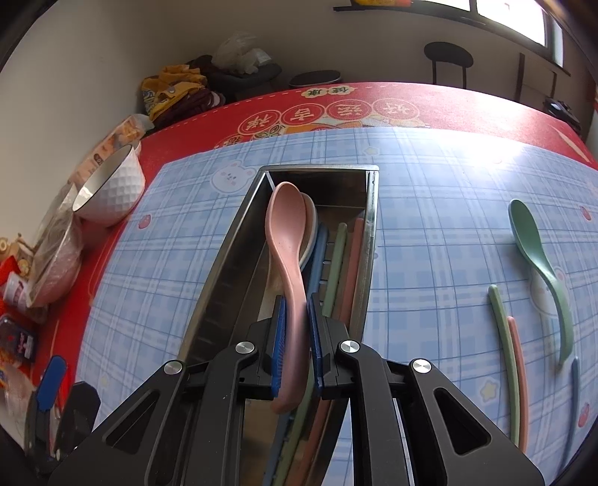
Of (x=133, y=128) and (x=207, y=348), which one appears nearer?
(x=207, y=348)

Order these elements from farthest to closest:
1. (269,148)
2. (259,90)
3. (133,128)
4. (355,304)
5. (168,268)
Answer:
(259,90)
(133,128)
(269,148)
(168,268)
(355,304)

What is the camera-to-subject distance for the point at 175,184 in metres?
0.291

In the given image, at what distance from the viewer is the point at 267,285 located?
167 mm

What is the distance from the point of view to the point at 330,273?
162mm

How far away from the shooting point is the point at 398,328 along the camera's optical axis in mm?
131

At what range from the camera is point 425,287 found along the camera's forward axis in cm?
14.1

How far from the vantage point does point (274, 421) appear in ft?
0.380

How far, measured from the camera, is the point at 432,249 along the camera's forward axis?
0.153m

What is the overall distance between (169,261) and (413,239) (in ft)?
0.739

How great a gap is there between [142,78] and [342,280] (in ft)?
3.437

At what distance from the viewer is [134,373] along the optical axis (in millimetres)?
151

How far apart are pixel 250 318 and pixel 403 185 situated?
17.6 centimetres

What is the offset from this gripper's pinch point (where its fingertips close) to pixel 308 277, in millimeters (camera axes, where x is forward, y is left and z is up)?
(33, -8, 16)

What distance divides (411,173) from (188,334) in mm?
231

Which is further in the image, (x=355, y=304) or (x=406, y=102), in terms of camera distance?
(x=406, y=102)

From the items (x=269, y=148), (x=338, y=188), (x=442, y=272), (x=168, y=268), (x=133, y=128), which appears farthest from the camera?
(x=133, y=128)

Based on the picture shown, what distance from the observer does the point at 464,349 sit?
0.358 feet

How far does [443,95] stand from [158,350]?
54.9 centimetres

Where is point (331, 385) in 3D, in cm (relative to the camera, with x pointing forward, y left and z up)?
(6.4, -1.2, -4.4)

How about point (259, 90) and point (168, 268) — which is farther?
point (259, 90)

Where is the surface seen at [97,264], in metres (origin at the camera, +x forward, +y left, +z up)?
(0.252, 0.296, -0.024)

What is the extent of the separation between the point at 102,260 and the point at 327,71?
109.9 centimetres

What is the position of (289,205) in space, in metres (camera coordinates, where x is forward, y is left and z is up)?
(0.154, 0.004, 0.029)

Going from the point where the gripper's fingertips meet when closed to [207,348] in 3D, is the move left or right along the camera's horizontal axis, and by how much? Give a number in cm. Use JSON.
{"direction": "left", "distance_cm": 5.7}

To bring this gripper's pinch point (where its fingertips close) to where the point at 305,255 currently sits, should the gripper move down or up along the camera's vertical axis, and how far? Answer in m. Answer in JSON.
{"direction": "up", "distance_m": 0.032}

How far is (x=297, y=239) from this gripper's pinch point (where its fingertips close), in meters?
0.046
